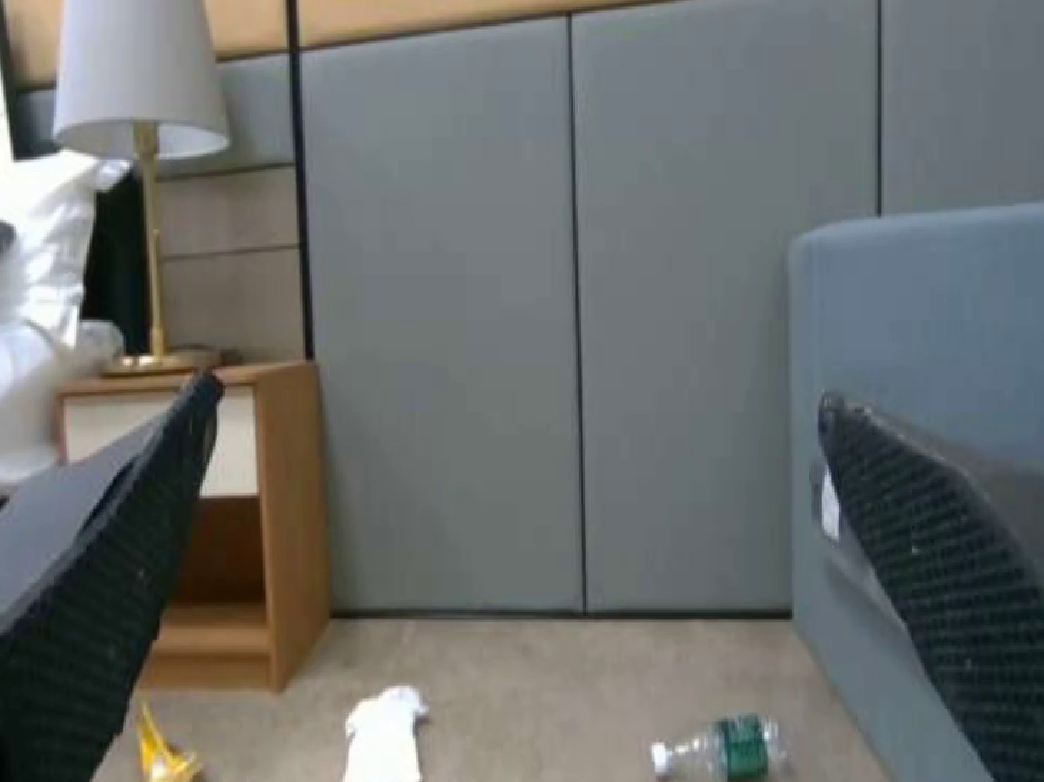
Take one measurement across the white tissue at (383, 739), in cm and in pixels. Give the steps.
Real size ≈ 9.9 cm
Opposite edges: (349, 738), (414, 741)
Size in pixels = √((414 - 349)² + (741 - 738)²) = 65 px
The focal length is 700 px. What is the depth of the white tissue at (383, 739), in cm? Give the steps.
Depth = focal length · real size / size in pixels = 700 · 9.9 / 65 = 106.6 cm
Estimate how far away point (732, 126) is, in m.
1.32
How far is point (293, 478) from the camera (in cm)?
132.6
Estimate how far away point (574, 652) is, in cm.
132.7
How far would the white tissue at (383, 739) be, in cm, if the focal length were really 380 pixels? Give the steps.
Depth = focal length · real size / size in pixels = 380 · 9.9 / 65 = 57.9 cm
